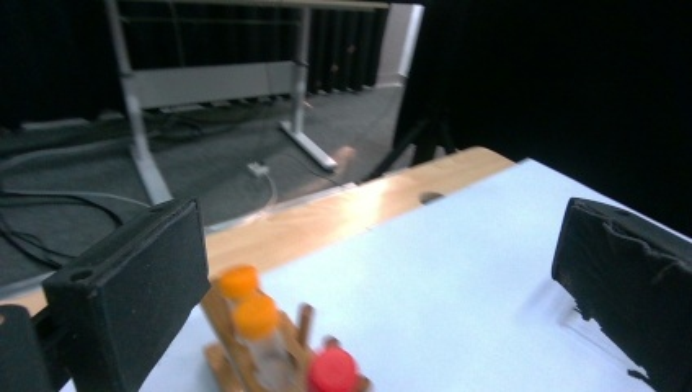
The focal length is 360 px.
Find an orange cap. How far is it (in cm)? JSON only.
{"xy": [255, 314], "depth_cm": 16.4}
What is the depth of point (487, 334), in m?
0.323
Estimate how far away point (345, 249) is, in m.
0.388
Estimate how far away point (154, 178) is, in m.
1.404
